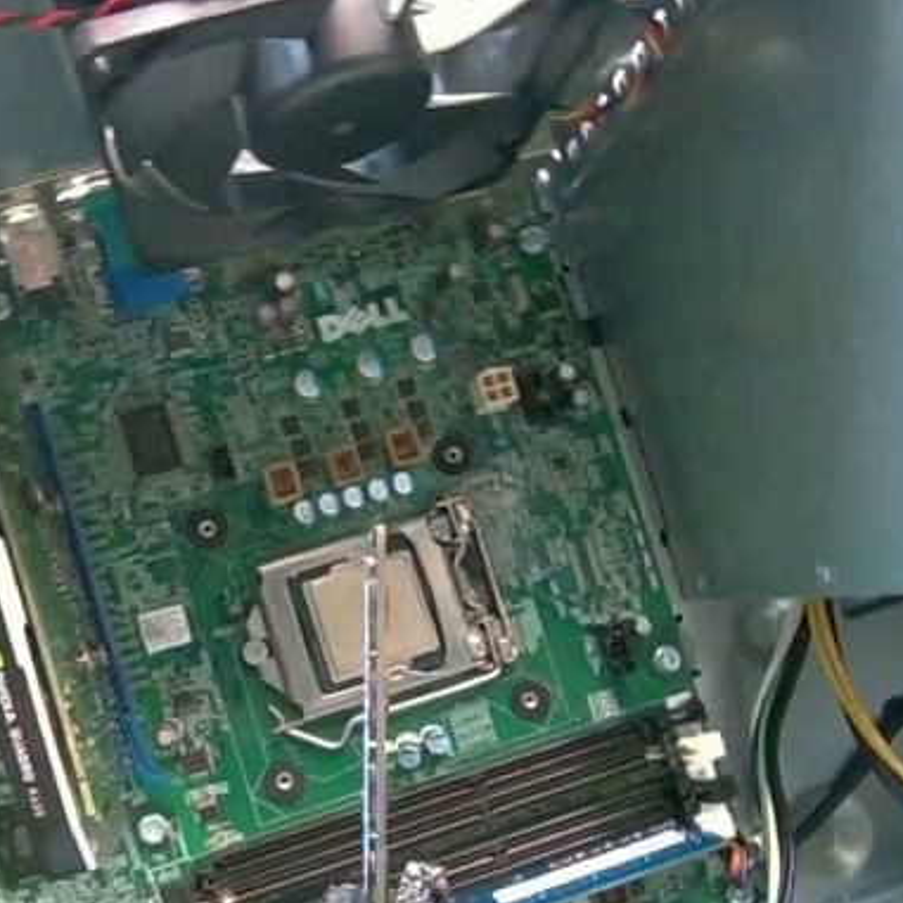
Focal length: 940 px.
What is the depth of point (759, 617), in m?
0.295
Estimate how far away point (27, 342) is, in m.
0.273
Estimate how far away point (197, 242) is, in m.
0.217
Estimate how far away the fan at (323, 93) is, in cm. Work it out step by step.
Actual size: about 9.4 cm
Endpoints: (105, 154), (597, 19)
Size in the image = sqrt((597 - 105)^2 + (154 - 19)^2) = 510 px
Distance = focal length * actual size / size in the image = 940 * 9.4 / 510 = 17.3 cm
